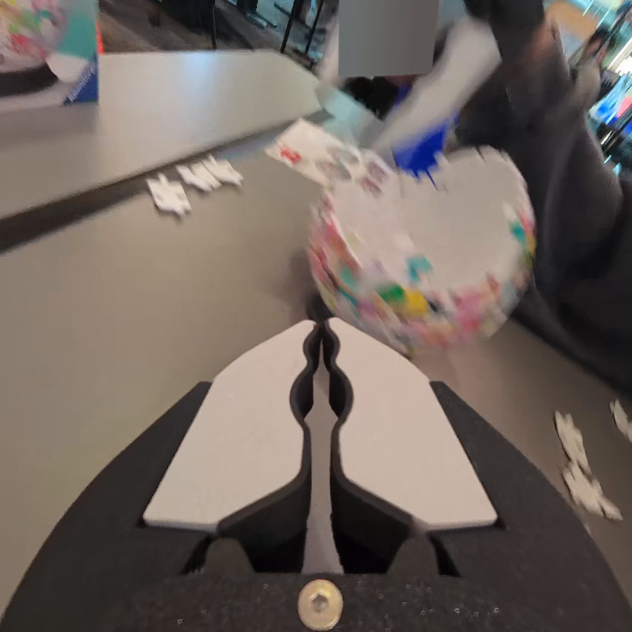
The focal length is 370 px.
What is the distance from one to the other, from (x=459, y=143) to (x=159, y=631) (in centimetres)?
39.5

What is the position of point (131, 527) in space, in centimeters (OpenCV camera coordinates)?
(-3.1, 3.6, 6.0)

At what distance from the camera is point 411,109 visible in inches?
8.34

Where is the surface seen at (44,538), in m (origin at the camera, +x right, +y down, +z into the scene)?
(-0.095, 0.079, 0.125)

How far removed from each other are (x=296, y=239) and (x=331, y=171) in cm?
16.4

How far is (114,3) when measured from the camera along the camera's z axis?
2.54 m

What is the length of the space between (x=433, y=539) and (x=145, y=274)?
0.714 ft

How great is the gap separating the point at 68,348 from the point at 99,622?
0.529 feet

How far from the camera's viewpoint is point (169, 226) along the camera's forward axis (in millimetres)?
266

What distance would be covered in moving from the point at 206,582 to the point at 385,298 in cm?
15.3

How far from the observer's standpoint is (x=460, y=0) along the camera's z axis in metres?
0.22

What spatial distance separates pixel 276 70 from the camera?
0.62 m

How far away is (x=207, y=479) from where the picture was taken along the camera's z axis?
68 mm

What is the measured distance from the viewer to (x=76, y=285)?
0.20 metres

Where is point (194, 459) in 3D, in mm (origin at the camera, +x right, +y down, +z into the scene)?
(-24, 29, 72)

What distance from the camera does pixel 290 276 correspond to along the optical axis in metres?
0.28

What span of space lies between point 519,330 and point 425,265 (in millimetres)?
253

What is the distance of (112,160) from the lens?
0.29 meters
